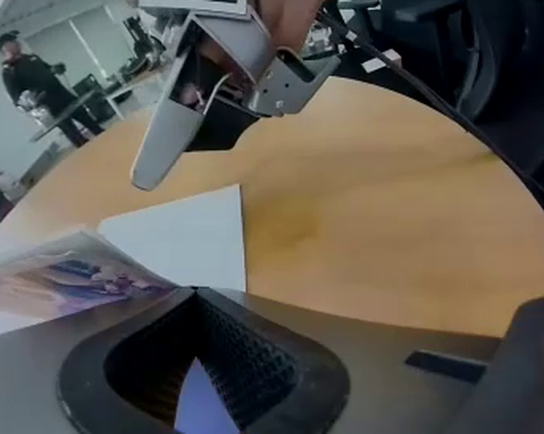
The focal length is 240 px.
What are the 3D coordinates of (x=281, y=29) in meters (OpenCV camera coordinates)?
(0.016, -0.133, 0.145)

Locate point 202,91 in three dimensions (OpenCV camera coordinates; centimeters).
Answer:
(-4.3, -8.4, 13.9)

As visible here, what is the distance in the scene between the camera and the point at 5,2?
876mm

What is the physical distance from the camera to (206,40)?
12.6 cm

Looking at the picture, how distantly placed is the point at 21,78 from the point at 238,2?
2.528 meters

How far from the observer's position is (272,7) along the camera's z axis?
136mm

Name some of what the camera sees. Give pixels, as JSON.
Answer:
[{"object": "white page", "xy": [192, 241]}]

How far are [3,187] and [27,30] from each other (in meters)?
3.136

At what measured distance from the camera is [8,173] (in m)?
2.082

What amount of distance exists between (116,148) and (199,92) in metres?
0.411

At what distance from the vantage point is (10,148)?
2.135m

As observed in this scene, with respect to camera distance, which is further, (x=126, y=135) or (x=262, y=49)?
(x=126, y=135)

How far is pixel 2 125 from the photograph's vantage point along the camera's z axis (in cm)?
194.1

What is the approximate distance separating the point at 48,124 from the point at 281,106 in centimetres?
214.1

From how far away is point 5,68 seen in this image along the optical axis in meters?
0.963

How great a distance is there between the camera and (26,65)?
110.1 cm
